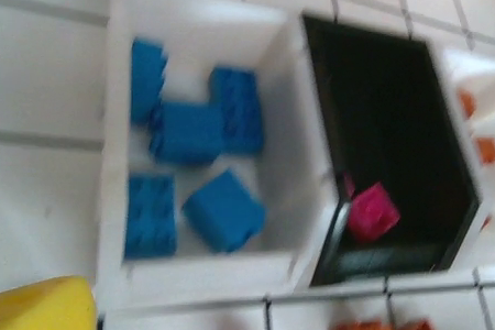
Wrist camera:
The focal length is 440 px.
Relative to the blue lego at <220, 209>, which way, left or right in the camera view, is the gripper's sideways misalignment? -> right
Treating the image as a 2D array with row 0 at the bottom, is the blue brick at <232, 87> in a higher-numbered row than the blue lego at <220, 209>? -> yes
